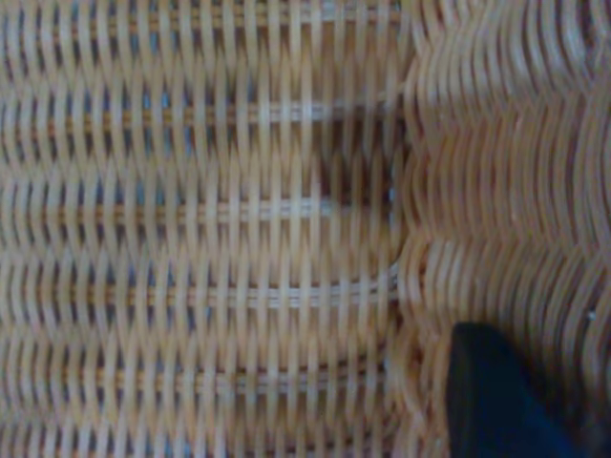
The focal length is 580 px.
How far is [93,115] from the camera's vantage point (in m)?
0.158

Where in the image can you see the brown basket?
(211, 229)

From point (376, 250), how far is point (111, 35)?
0.090m

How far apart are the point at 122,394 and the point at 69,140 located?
0.236 feet

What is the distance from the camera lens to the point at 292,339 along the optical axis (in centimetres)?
15.8

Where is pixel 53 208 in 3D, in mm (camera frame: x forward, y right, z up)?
(161, -70, 8)

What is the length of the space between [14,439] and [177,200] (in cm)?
8.3

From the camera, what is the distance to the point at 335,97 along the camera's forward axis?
150 millimetres

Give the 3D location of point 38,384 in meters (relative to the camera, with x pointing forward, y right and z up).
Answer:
(0.166, -0.077, -0.042)

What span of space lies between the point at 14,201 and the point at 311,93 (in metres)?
0.086

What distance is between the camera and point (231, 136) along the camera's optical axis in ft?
0.510

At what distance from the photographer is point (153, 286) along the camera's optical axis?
0.531 feet

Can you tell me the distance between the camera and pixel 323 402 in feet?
0.521

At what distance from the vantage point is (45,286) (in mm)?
163

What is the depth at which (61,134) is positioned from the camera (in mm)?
159
